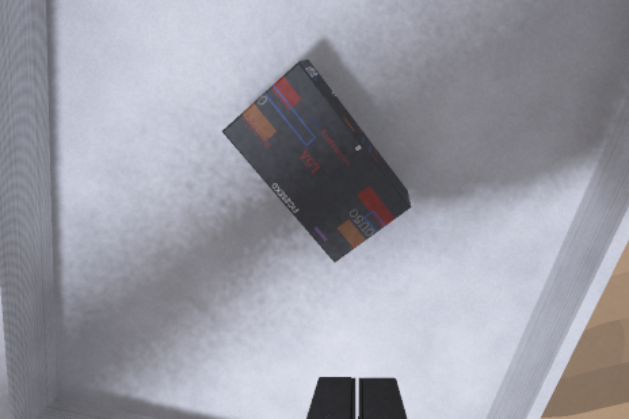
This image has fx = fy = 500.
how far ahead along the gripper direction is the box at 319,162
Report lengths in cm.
8.0 centimeters
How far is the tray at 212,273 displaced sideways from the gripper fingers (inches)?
left: 2.7 inches
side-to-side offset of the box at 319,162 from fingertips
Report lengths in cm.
left: 1.5 centimeters
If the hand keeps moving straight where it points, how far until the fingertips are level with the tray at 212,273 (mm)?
106 millimeters
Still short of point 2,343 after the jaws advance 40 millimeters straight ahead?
yep
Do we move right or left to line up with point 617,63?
right
